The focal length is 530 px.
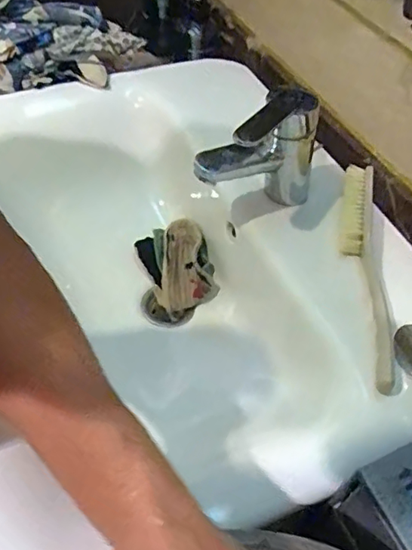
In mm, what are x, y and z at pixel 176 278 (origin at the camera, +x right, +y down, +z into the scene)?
(-35, 4, 632)

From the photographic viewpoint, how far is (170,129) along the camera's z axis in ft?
2.101

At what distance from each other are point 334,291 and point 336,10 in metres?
0.341

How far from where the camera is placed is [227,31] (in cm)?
79.0

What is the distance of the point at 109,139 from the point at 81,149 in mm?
38

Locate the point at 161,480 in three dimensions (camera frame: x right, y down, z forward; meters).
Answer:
(-0.019, 0.089, 0.228)

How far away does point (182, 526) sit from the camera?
215 mm

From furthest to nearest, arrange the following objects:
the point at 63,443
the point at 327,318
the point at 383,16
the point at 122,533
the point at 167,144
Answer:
1. the point at 167,144
2. the point at 383,16
3. the point at 327,318
4. the point at 63,443
5. the point at 122,533

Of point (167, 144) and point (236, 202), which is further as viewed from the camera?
point (167, 144)

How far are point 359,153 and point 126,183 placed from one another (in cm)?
28.3

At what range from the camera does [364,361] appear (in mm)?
437

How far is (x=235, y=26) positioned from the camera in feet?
2.563

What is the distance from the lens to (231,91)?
2.224 ft

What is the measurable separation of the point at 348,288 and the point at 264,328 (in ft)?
0.363

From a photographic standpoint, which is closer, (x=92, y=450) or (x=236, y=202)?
(x=92, y=450)

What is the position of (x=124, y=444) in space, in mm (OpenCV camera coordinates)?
(-36, 76, 235)

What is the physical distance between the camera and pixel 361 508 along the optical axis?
1.124 feet

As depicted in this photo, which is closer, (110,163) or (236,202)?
(236,202)

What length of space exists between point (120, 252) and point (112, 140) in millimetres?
141

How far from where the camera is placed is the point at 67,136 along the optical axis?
2.183 feet

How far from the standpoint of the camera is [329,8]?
0.631 meters

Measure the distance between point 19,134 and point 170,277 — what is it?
25.8 cm

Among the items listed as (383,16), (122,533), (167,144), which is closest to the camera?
(122,533)
